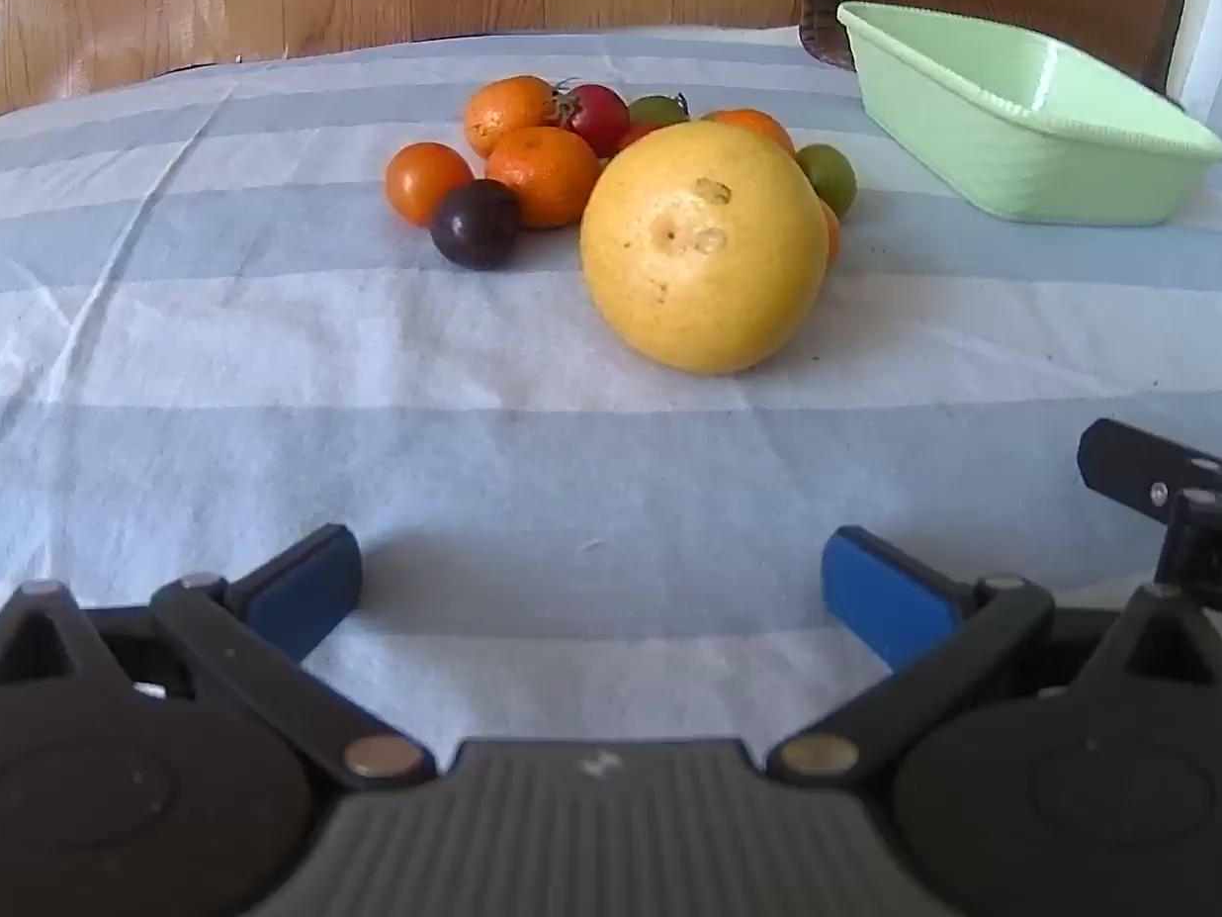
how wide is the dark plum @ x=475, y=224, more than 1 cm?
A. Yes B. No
A
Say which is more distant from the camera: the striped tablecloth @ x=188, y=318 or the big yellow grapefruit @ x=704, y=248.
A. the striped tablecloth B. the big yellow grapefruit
A
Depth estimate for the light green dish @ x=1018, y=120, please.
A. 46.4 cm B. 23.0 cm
B
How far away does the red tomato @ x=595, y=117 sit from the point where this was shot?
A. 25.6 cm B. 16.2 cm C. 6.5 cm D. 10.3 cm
A
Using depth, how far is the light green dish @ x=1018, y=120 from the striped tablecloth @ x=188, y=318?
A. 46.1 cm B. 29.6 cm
B
